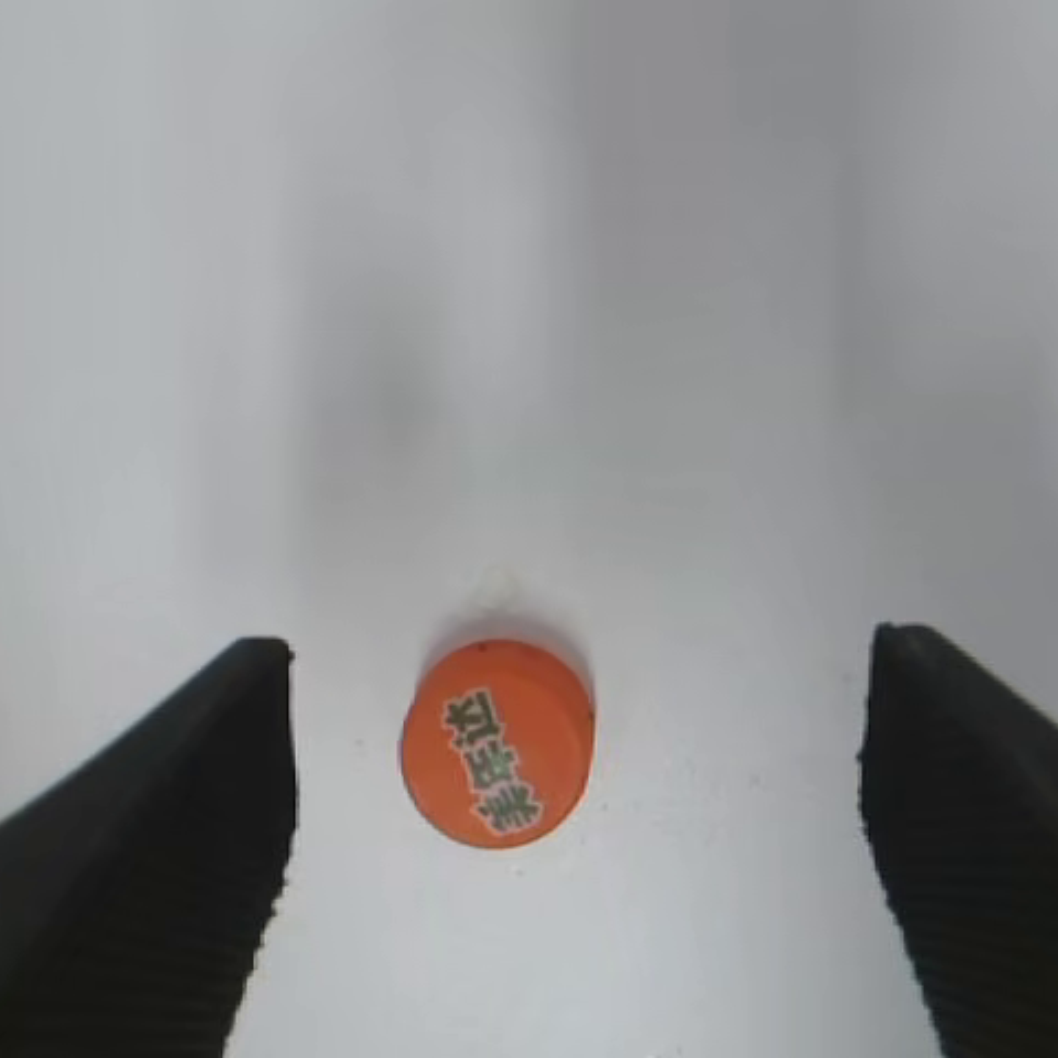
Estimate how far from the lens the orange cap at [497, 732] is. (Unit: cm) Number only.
15.2
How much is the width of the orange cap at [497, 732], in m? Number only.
0.027
